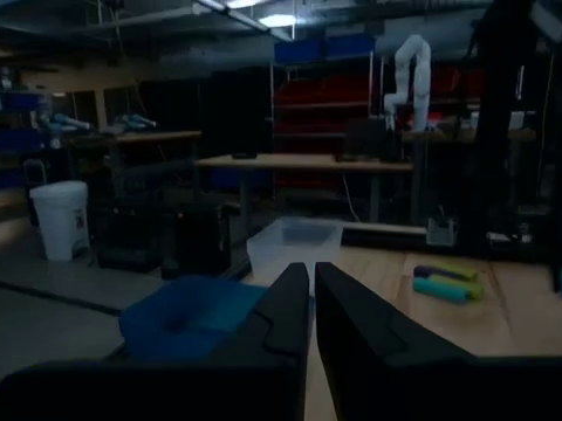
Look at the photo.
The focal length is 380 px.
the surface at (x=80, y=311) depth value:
217 centimetres.
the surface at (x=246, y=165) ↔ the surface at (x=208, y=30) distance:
223 centimetres.
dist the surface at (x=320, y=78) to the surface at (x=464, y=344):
391 centimetres.
